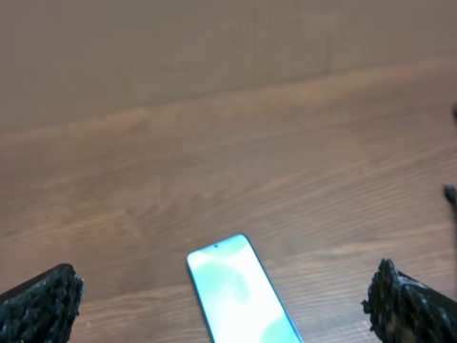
<question>From the wrist cam's point of view, where is the phone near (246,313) relative to the gripper's aim, horizontally and vertically? Give it in cm.</question>
<answer>Shift it 2 centimeters right and 18 centimeters down.</answer>
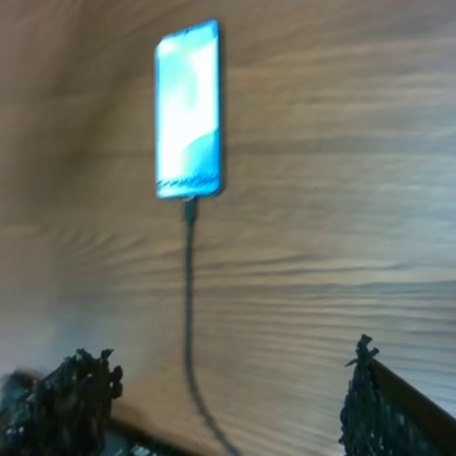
<question>From the wrist cam's point of view, where is the phone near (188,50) relative to the gripper's aim, horizontally and vertically? Give it in cm.</question>
<answer>Shift it 4 centimeters left and 6 centimeters up.</answer>
